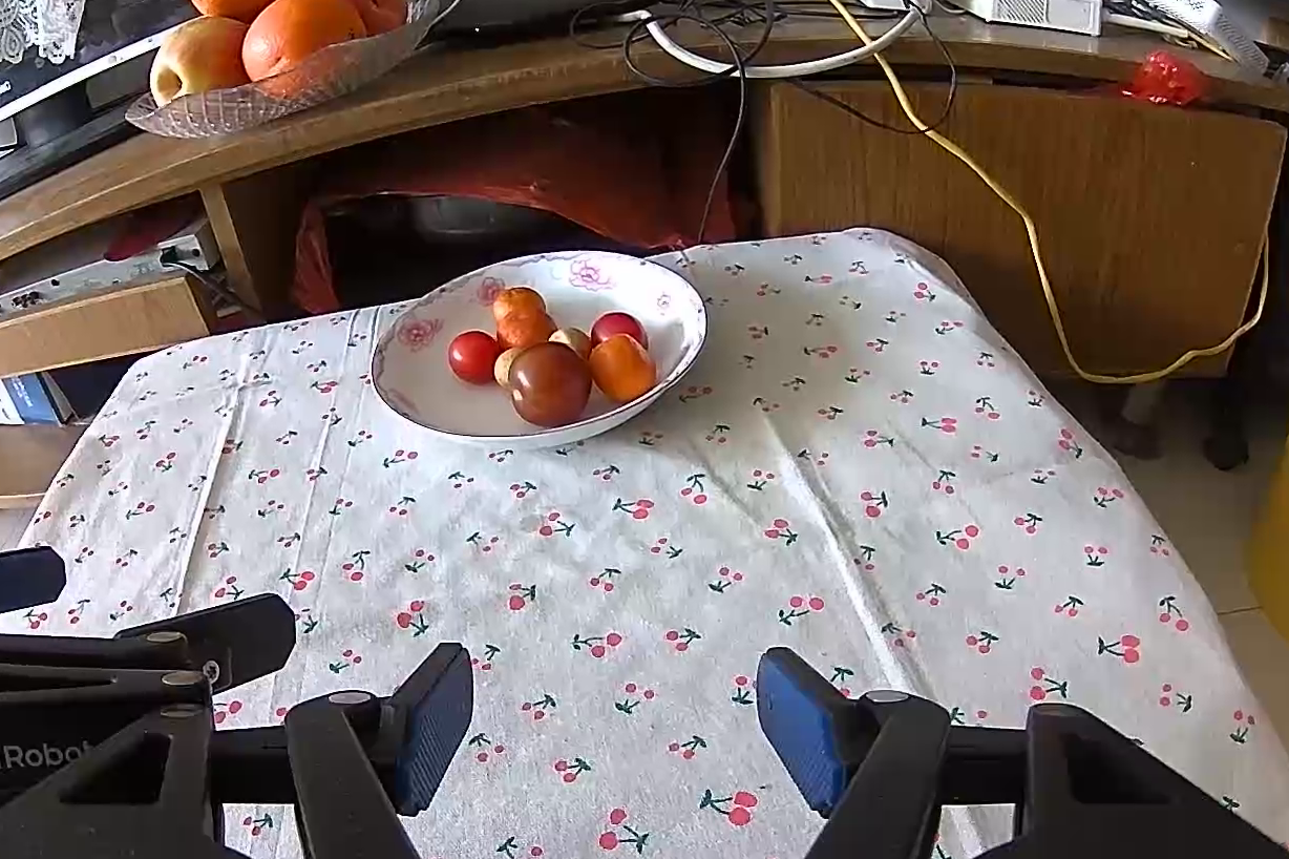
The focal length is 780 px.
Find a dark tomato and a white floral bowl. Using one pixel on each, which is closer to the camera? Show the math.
Dark tomato: at (548, 385), depth ≈ 36.3 cm
White floral bowl: at (676, 320), depth ≈ 41.7 cm
Depths: 36.3 < 41.7
Answer: dark tomato
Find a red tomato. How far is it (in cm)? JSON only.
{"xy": [474, 357], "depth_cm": 40.8}
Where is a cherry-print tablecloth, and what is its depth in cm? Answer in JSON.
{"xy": [668, 553], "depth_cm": 32.2}
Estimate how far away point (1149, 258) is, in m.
0.482
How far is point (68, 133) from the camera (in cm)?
68.2
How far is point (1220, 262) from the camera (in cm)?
47.2
